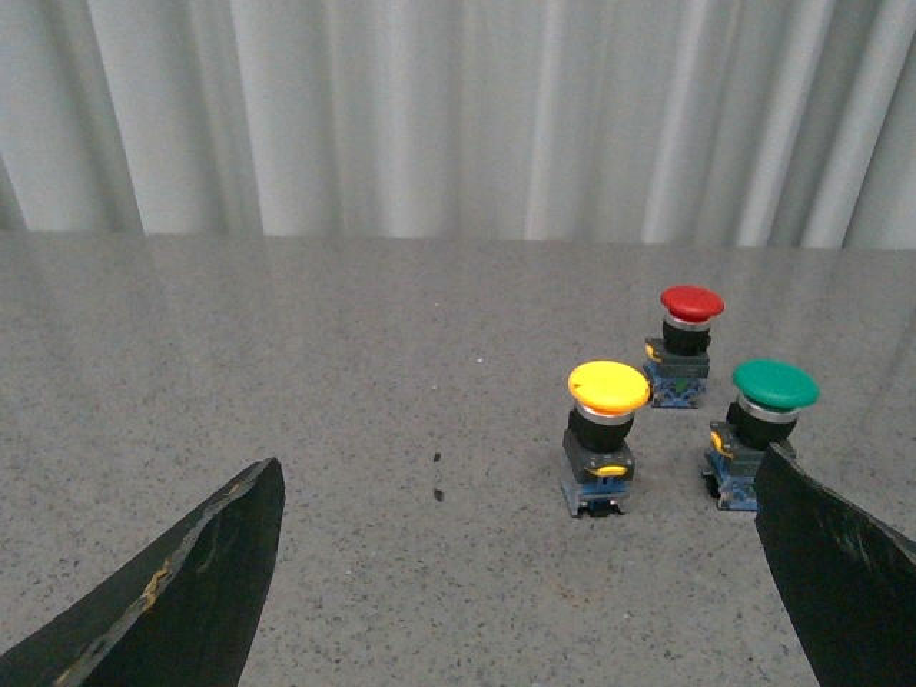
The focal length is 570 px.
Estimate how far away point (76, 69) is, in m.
0.639
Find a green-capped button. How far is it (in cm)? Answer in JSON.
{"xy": [775, 385], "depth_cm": 27.4}
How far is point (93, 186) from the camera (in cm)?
69.9
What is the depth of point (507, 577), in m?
0.265
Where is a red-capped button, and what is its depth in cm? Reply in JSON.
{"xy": [692, 304], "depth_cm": 35.5}
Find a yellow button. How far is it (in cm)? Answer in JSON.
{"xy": [608, 387], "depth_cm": 27.2}
